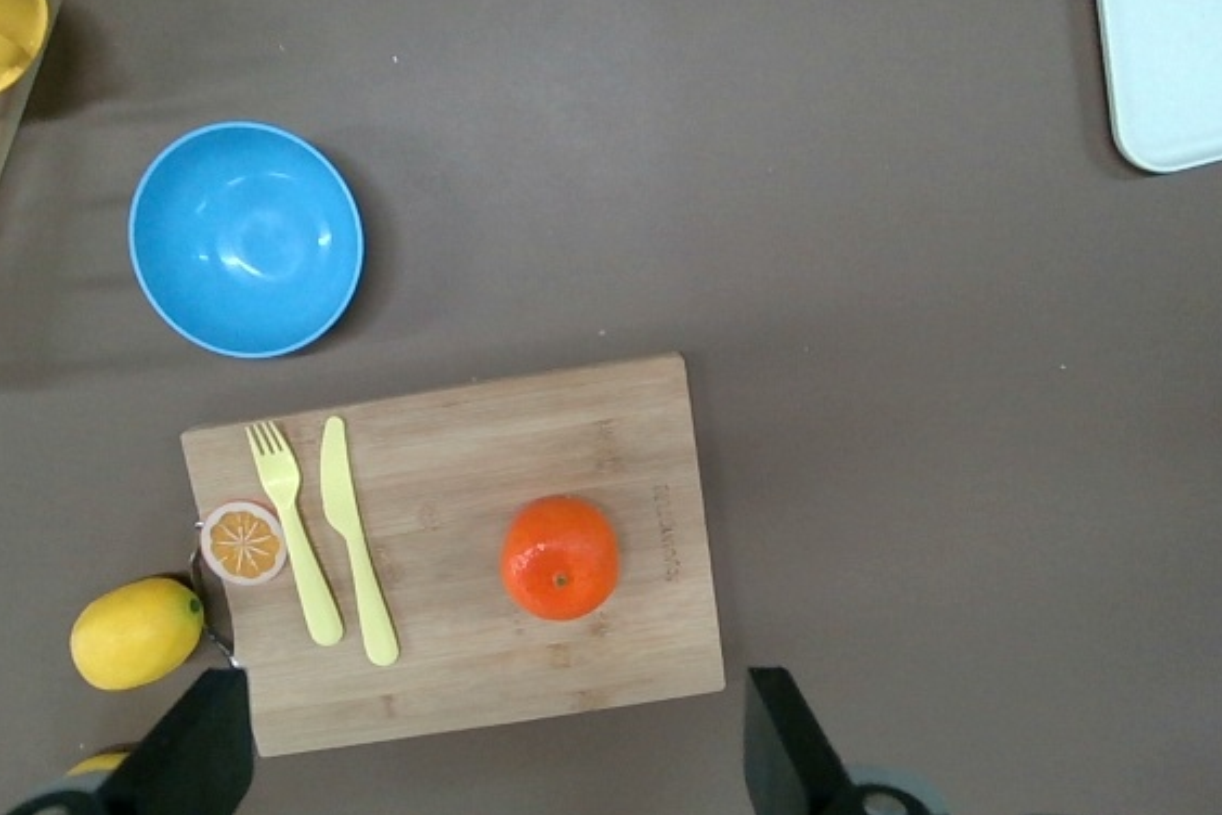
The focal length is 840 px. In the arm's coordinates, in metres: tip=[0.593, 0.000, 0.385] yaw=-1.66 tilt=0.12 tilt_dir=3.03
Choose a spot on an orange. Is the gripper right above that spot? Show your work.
Orange: at (557, 566)
Where the gripper would land: (538, 343)
Error right in the image ≈ 0.011 m
Error up in the image ≈ -0.122 m
Image right, in the arm's axes = (cos(yaw), sin(yaw)) = (cos(-1.66), sin(-1.66)) = (-0.089, -0.996)
Image up, in the arm's axes = (-sin(yaw), cos(yaw)) = (0.996, -0.089)
Move = error right · image right + error up · image up = 0.011 · (-0.089, -0.996) + (-0.122) · (0.996, -0.089) = (-0.122, 0.000) m
Target = tip + move = (0.593, 0.000) + (-0.122, 0.000) = (0.471, 0.000) m
Length of the move = √((-0.122)² + 0.000²) = 0.122 m
Lined up (within 0.02 m)? 0.122 ≥ 0.02, so no
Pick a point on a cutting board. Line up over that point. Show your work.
Cutting board: at (451, 458)
Where the gripper would land: (538, 343)
Error right in the image ≈ -0.057 m
Error up in the image ≈ -0.071 m
Image right, in the arm's axes = (cos(yaw), sin(yaw)) = (cos(-1.66), sin(-1.66)) = (-0.089, -0.996)
Image up, in the arm's axes = (-sin(yaw), cos(yaw)) = (0.996, -0.089)
Move = error right · image right + error up · image up = -0.057 · (-0.089, -0.996) + (-0.071) · (0.996, -0.089) = (-0.066, 0.063) m
Target = tip + move = (0.593, 0.000) + (-0.066, 0.063) = (0.527, 0.063) m
Length of the move = √((-0.066)² + 0.063²) = 0.091 m
Lined up already (within 0.02 m)? 0.091 ≥ 0.02, so no
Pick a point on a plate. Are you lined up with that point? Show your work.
Plate: at (245, 228)
Where the gripper would land: (538, 343)
Error right in the image ≈ -0.178 m
Error up in the image ≈ 0.077 m
Image right, in the arm's axes = (cos(yaw), sin(yaw)) = (cos(-1.66), sin(-1.66)) = (-0.089, -0.996)
Image up, in the arm's axes = (-sin(yaw), cos(yaw)) = (0.996, -0.089)
Move = error right · image right + error up · image up = -0.178 · (-0.089, -0.996) + 0.077 · (0.996, -0.089) = (0.093, 0.170) m
Target = tip + move = (0.593, 0.000) + (0.093, 0.170) = (0.686, 0.170) m
Length of the move = √(0.093² + 0.170²) = 0.194 m
Lined up (within 0.02 m)? 0.194 ≥ 0.02, so no
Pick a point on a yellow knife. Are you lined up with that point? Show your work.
Yellow knife: at (336, 477)
Where the gripper would land: (538, 343)
Error right in the image ≈ -0.131 m
Error up in the image ≈ -0.083 m
Image right, in the arm's axes = (cos(yaw), sin(yaw)) = (cos(-1.66), sin(-1.66)) = (-0.089, -0.996)
Image up, in the arm's axes = (-sin(yaw), cos(yaw)) = (0.996, -0.089)
Move = error right · image right + error up · image up = -0.131 · (-0.089, -0.996) + (-0.083) · (0.996, -0.089) = (-0.071, 0.138) m
Target = tip + move = (0.593, 0.000) + (-0.071, 0.138) = (0.522, 0.138) m
Length of the move = √((-0.071)² + 0.138²) = 0.155 m
Lined up (within 0.02 m)? 0.155 ≥ 0.02, so no
